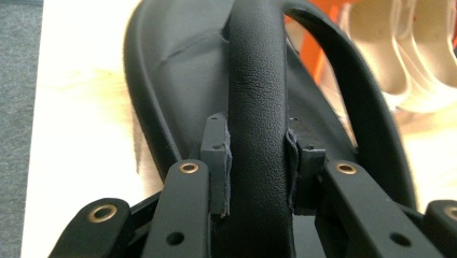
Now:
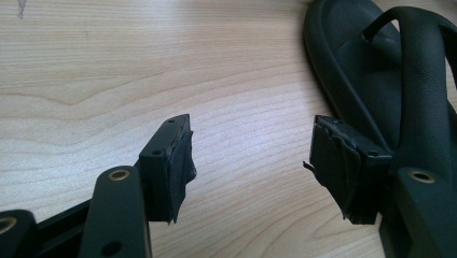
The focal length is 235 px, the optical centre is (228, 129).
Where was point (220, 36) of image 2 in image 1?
hidden
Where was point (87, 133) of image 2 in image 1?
out of view
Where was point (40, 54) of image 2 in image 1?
hidden
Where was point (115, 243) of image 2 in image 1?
on the gripper
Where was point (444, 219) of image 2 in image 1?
on the gripper
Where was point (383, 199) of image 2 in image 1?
on the gripper
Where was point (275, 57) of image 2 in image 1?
hidden
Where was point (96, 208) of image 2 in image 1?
on the gripper
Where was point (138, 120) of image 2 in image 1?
out of view
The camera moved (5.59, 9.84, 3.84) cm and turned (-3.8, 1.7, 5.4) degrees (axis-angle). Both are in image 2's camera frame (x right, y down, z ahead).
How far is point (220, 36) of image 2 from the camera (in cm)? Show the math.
In image 1: hidden, so can't triangulate
Depth by eye ≈ 18.8 cm
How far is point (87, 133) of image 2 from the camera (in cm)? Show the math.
In image 1: out of view, so can't triangulate
Depth by eye ≈ 13.1 cm
